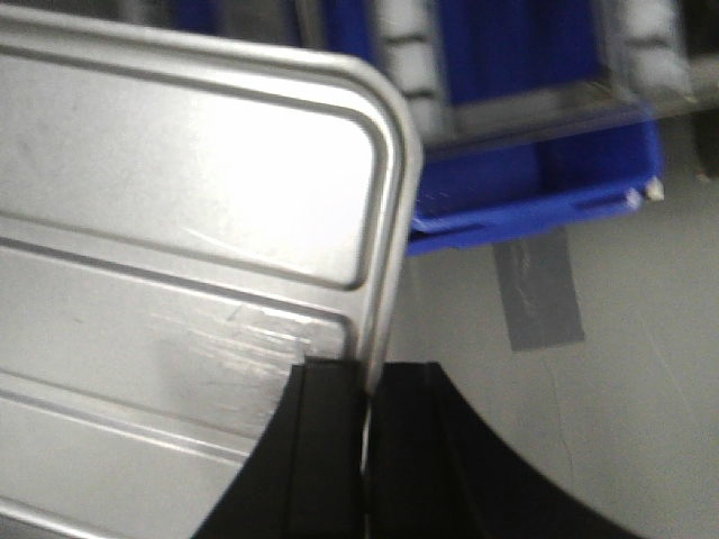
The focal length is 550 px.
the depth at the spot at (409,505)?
7.4 cm or so.
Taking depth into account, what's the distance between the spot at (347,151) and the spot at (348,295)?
approx 3.1 cm
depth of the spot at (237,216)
Depth: 12.1 cm.
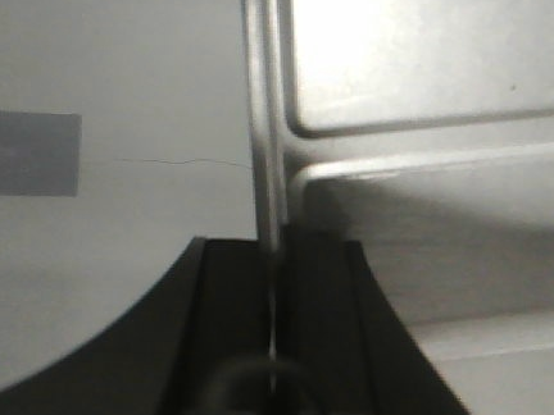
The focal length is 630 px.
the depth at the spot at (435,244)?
14.1 cm or so.
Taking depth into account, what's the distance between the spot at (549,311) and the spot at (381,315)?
approx 7.5 cm
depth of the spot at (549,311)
Depth: 15.1 cm.
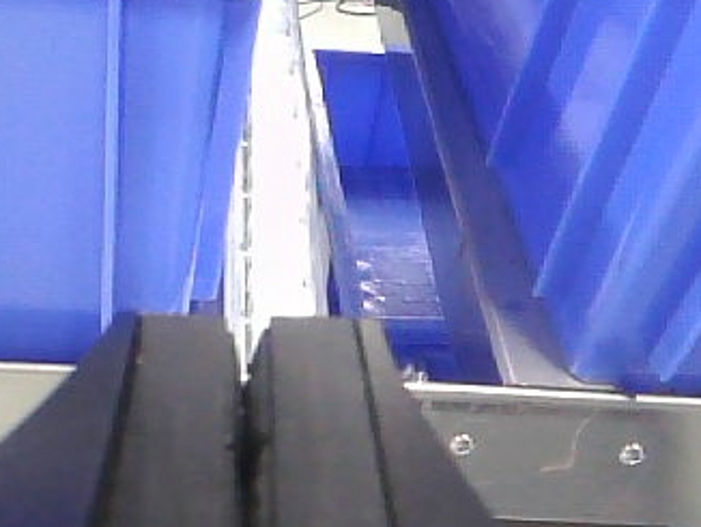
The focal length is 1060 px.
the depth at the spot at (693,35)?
28.6 cm or so.
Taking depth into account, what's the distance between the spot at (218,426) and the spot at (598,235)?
approx 25.7 cm
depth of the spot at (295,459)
Depth: 9.3 cm.
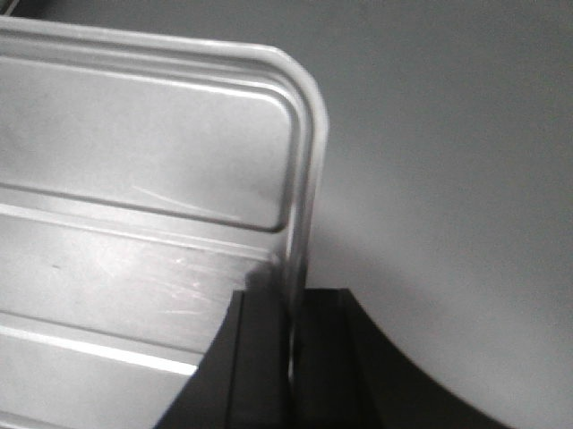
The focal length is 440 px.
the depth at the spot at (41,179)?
13.1 cm or so.
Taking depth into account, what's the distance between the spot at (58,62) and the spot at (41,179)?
approx 3.5 cm
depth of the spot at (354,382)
Depth: 7.7 cm.
